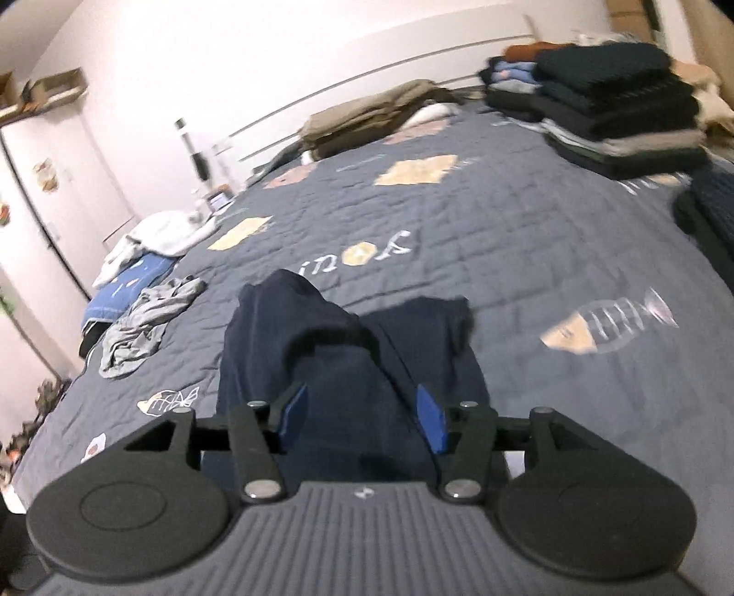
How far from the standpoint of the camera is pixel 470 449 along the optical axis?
6.9 centimetres

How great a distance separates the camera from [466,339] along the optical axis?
316mm

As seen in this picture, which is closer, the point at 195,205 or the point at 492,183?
the point at 492,183

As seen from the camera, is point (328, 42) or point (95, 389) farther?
point (328, 42)

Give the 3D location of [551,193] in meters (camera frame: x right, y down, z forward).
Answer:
(0.302, -0.184, 0.463)

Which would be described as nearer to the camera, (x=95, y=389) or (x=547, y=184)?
(x=547, y=184)

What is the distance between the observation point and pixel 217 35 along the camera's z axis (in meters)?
1.34

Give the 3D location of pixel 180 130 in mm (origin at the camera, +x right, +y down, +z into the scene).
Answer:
(-1168, -1140, 1737)

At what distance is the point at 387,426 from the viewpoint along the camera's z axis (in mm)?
223

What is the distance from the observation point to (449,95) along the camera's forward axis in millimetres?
1302

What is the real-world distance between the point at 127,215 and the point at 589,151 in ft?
9.16

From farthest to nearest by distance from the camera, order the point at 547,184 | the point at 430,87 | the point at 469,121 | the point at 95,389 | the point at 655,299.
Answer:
the point at 430,87, the point at 469,121, the point at 95,389, the point at 547,184, the point at 655,299

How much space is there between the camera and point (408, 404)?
251mm

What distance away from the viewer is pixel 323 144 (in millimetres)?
1365

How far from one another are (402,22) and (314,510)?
187.5 centimetres

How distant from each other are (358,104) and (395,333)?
1334mm

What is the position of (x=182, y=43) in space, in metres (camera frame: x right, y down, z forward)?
(-1.086, -1.593, 1.359)

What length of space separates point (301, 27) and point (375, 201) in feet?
4.58

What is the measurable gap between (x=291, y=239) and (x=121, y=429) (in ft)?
1.71

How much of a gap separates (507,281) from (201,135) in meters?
2.10

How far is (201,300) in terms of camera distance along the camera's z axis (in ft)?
2.13

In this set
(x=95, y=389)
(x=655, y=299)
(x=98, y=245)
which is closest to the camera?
(x=655, y=299)

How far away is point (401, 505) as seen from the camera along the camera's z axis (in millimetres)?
52
